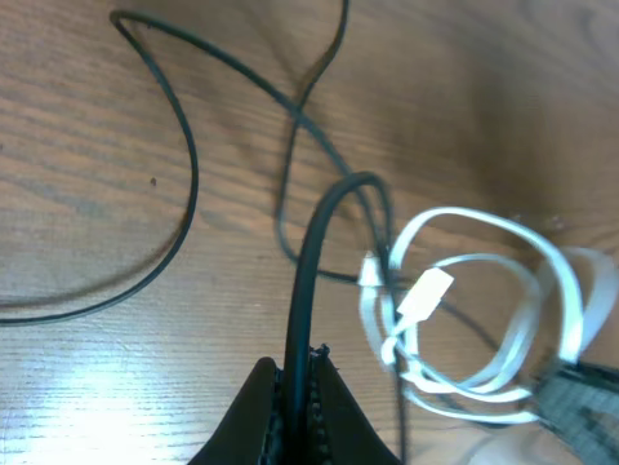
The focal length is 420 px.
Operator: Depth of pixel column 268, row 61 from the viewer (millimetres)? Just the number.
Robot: 309
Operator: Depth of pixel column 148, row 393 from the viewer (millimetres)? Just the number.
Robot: 283
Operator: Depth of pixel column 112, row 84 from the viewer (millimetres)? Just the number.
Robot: 264
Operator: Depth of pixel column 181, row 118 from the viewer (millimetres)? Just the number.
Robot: 283
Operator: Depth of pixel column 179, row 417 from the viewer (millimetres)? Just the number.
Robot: 293
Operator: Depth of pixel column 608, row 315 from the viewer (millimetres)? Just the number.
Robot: 514
